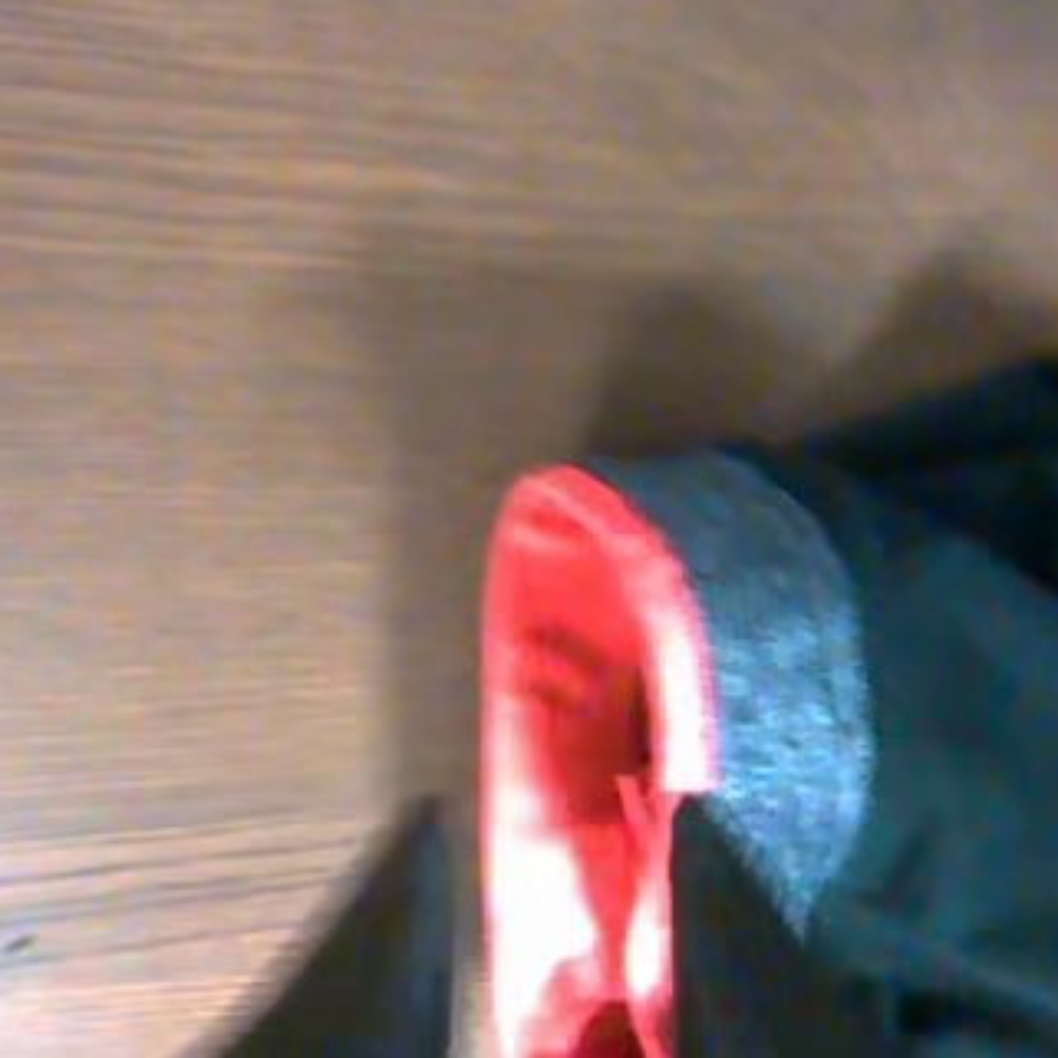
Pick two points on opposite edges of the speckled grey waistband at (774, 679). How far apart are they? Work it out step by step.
Actual size ≈ 8.8 cm
Endpoints: (697, 454), (839, 865)
Apparent size = √((839 − 697)² + (865 − 454)²) = 435 px
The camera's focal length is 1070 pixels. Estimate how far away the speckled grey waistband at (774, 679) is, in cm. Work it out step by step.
Depth = focal length × actual size ÷ apparent size = 1070 × 8.8 ÷ 435 = 21.6 cm
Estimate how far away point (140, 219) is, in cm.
24.0
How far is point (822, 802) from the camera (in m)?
0.206
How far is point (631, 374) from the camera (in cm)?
26.7
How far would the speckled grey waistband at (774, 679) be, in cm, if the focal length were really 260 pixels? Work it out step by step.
Depth = focal length × actual size ÷ apparent size = 260 × 8.8 ÷ 435 = 5.3 cm
